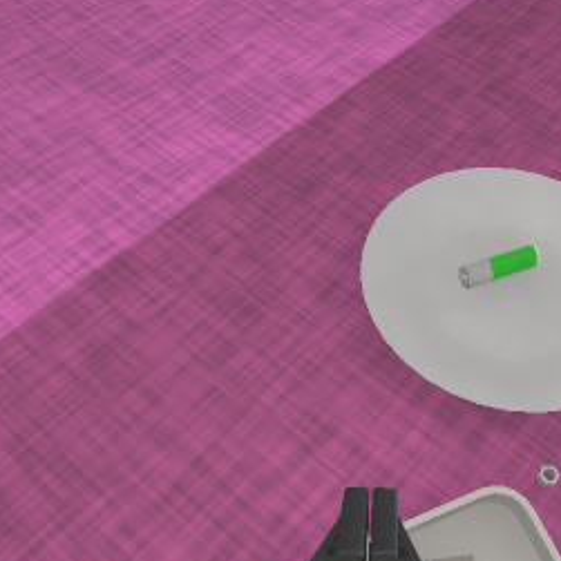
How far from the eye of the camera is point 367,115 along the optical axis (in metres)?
0.448

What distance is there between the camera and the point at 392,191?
398 mm

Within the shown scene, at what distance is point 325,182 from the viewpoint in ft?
1.337

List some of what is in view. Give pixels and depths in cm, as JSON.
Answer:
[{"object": "plate", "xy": [524, 316], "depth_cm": 32.0}, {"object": "nut", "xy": [544, 479], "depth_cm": 25.6}, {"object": "battery", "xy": [499, 267], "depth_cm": 32.8}]

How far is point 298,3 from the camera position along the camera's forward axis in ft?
1.775

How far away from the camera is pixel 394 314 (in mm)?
318

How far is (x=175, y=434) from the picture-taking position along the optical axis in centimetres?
30.0

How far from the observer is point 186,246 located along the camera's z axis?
381 mm

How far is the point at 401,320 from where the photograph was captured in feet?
1.035
